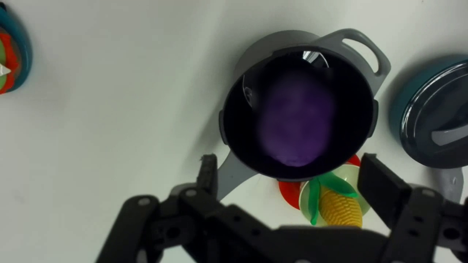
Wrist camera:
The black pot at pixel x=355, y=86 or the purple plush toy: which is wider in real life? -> black pot
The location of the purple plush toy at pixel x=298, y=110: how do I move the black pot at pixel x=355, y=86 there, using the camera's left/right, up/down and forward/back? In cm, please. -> 4.1 left / 1.7 down / 1.1 forward
